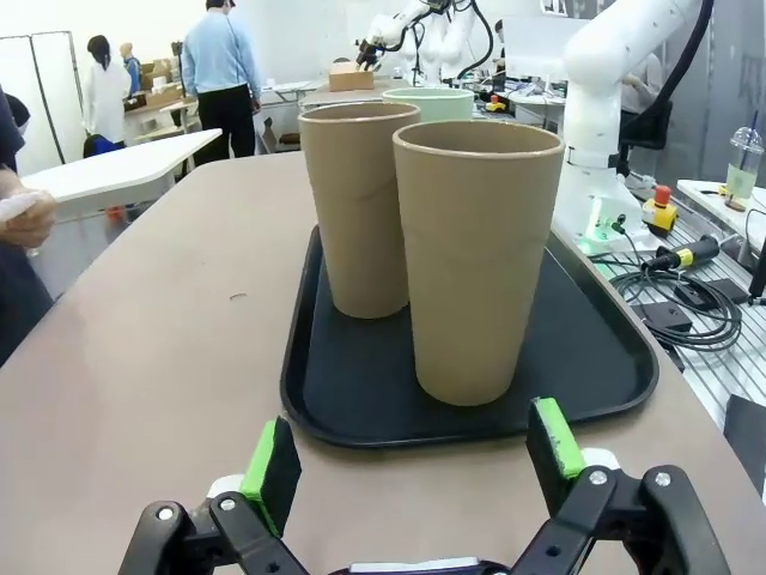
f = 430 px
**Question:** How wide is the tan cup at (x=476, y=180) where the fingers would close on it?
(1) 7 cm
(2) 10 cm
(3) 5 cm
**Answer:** (1)

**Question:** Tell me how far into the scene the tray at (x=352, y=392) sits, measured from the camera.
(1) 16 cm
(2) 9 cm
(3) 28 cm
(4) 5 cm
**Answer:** (3)

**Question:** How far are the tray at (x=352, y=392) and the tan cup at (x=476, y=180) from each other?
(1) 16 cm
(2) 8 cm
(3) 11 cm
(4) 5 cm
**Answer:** (1)

